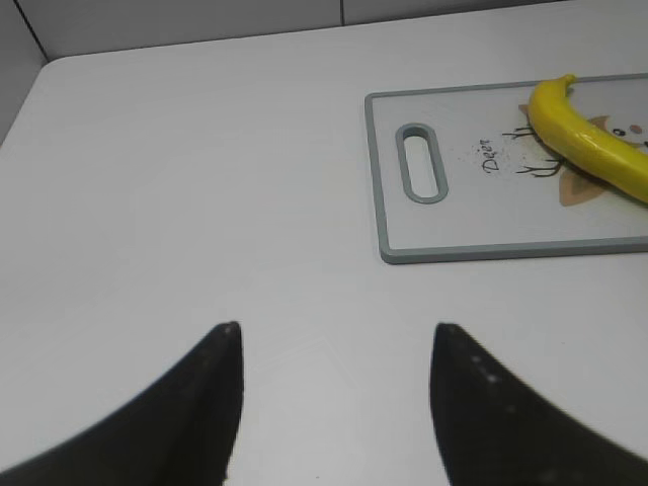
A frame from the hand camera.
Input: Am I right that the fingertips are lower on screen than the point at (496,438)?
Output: No.
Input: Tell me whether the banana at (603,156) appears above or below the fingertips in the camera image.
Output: The banana at (603,156) appears above the fingertips in the camera image.
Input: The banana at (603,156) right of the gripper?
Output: yes
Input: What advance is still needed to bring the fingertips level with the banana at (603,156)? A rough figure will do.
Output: About 32 cm, forward only.
